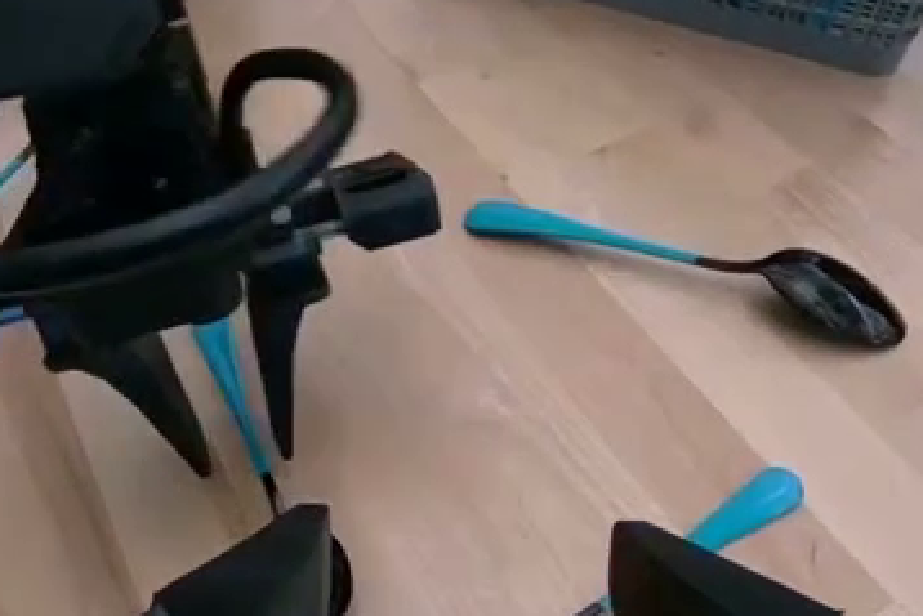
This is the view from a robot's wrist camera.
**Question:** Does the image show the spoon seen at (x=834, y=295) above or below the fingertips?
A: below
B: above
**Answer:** B

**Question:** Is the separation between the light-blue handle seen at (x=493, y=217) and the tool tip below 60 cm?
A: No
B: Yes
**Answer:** B

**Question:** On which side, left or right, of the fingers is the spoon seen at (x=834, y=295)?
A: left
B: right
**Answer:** B

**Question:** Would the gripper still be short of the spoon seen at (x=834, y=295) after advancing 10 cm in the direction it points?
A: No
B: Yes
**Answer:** B

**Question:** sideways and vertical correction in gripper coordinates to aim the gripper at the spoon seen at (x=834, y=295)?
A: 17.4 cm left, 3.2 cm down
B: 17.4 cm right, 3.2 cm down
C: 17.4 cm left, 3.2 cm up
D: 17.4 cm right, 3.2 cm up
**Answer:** B

